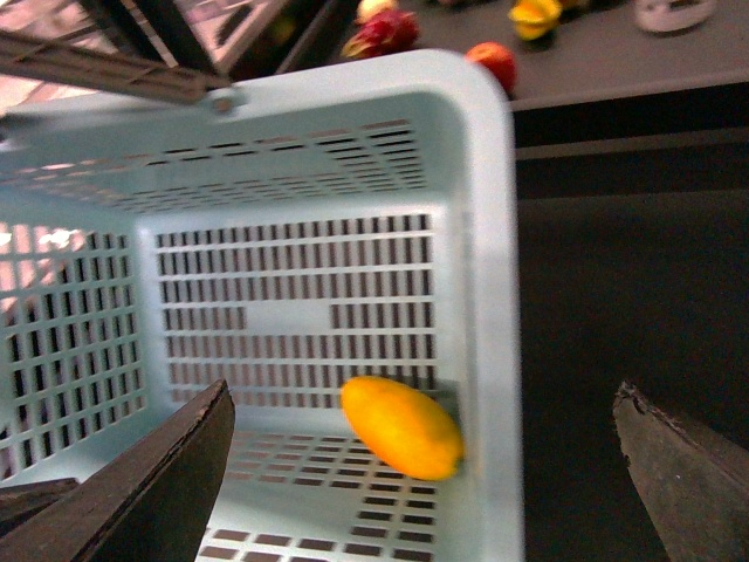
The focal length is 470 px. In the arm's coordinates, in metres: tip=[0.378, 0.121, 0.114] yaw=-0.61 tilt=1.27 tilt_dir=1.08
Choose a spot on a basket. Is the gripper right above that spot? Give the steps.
Basket: at (293, 234)
Going straight down, the gripper lands at: (506, 543)
Error right in the picture ~ -0.141 m
Error up in the picture ~ 0.252 m
Picture right, in the arm's axes = (cos(yaw), sin(yaw)) = (cos(-0.61), sin(-0.61)) = (0.820, -0.573)
Picture up, in the arm's axes = (-sin(yaw), cos(yaw)) = (0.573, 0.820)
Move = error right * picture right + error up * picture up = -0.141 * (0.820, -0.573) + 0.252 * (0.573, 0.820) = (0.029, 0.287) m
Goal = tip + move = (0.378, 0.121) + (0.029, 0.287) = (0.407, 0.408) m
Length of the move = sqrt(0.029**2 + 0.287**2) = 0.288 m
Lined up (within 0.02 m)? 0.288 >= 0.02, so no
